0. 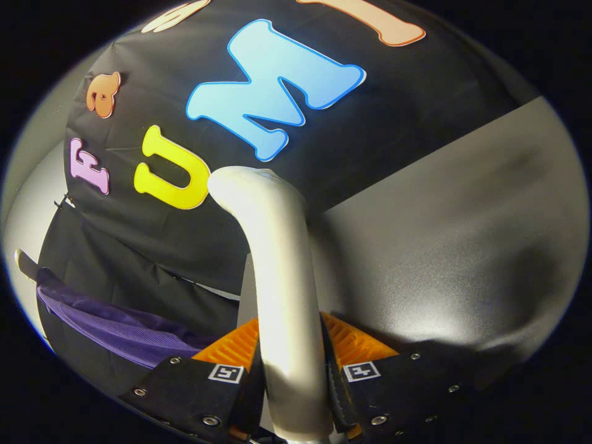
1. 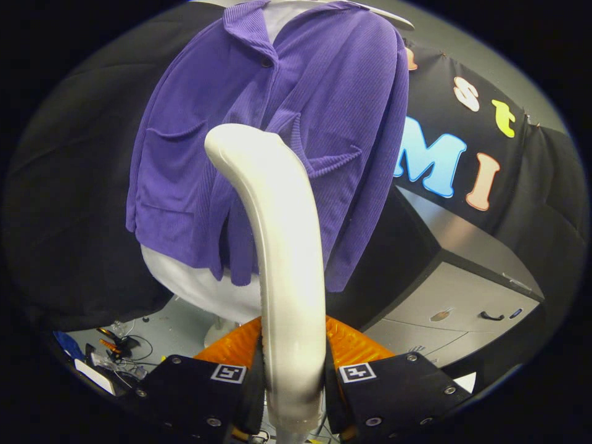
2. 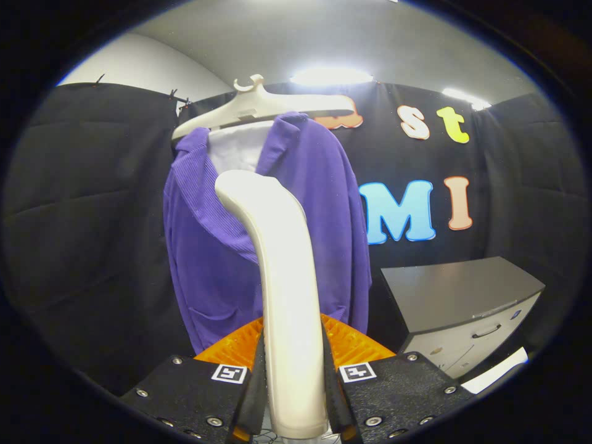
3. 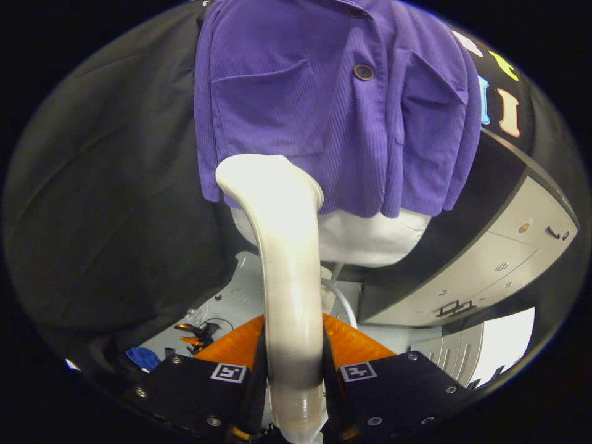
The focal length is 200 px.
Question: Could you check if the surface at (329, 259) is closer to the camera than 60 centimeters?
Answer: yes

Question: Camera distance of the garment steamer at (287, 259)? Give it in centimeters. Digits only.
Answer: 10.9

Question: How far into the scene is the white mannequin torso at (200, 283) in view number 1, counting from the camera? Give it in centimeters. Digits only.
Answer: 29.2

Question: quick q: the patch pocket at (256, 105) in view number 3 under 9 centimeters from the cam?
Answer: no

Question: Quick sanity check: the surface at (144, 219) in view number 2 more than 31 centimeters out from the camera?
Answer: yes

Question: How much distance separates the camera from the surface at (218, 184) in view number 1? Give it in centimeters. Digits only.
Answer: 19.3

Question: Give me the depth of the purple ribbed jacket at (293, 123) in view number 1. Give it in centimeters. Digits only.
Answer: 17.7

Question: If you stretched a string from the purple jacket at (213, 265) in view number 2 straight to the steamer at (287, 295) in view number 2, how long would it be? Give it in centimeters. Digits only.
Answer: 25.3

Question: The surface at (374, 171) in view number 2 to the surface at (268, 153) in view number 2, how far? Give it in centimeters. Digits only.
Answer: 66.3

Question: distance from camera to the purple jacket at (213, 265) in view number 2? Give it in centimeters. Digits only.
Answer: 31.2

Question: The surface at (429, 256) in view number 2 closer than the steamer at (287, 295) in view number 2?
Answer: no

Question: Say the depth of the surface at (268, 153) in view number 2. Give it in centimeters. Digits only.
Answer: 28.0

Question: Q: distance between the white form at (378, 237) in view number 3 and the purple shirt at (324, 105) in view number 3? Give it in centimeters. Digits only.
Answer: 22.2

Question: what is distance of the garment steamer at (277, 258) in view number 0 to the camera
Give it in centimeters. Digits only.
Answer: 10.9

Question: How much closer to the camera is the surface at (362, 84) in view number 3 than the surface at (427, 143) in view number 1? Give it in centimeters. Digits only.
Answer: 46.8

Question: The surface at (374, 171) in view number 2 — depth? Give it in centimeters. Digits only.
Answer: 80.7

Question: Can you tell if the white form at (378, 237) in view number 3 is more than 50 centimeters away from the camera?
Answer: no

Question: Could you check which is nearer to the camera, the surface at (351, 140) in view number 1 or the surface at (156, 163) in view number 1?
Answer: surface at (351, 140) in view number 1

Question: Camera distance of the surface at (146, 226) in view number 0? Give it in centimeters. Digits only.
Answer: 72.0

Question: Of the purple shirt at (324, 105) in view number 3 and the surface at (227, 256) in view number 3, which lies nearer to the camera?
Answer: purple shirt at (324, 105) in view number 3

